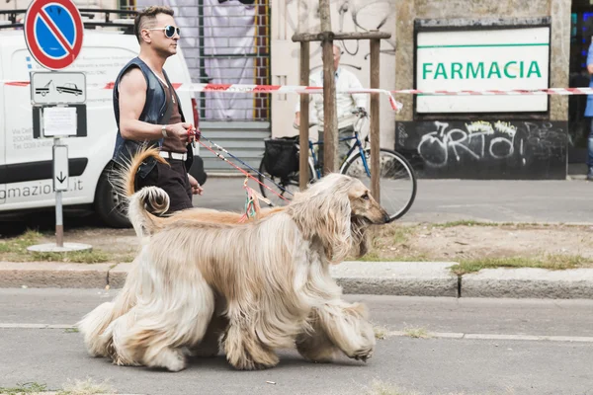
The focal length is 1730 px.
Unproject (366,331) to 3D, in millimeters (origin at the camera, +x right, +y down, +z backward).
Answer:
(353, 679, -8744)

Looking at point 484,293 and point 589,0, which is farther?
point 589,0

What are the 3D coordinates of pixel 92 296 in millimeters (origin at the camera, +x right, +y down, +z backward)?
(-1521, 740, -12865)

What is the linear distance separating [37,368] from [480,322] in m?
3.34

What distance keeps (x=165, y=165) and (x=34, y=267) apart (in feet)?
14.2

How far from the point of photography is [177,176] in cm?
960

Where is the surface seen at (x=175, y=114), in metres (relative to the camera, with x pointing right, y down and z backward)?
(-0.69, -0.48, -9.86)

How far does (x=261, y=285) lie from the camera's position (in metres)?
8.32

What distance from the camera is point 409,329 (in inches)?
417

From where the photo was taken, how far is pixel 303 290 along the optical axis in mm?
8343

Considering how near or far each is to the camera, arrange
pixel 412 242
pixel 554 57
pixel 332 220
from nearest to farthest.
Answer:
1. pixel 332 220
2. pixel 412 242
3. pixel 554 57

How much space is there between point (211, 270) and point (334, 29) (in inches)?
662

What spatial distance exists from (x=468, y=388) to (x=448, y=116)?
632 inches

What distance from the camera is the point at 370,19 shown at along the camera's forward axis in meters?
24.9

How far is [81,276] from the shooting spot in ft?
43.7

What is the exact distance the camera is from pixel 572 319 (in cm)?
1130

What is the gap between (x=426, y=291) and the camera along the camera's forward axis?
12.8m

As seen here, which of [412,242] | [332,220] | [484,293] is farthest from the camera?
[412,242]

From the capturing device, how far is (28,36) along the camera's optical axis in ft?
47.4

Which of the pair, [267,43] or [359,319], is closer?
[359,319]

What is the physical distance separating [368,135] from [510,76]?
20.5ft

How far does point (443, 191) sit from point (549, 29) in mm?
3189

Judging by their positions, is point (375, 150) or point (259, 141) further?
point (259, 141)
